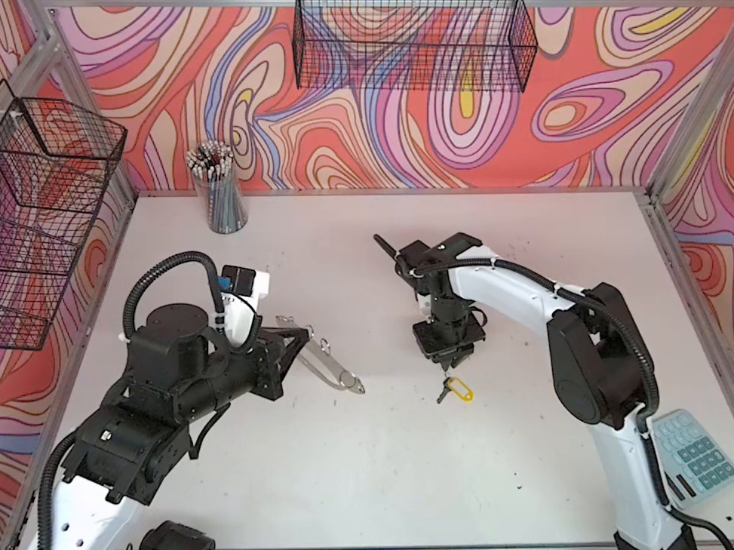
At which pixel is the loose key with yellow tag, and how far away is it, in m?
(454, 386), 0.945 m
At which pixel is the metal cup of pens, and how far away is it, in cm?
(211, 165), 104.0 cm
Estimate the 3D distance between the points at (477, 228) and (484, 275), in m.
0.586
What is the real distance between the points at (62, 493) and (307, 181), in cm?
88.8
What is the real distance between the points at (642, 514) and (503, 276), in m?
0.312
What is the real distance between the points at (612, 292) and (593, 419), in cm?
13.6
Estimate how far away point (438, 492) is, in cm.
83.3
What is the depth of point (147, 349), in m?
0.494
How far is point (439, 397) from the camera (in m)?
0.933
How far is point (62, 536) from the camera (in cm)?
44.0
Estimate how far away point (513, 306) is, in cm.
65.4
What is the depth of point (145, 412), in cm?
52.6
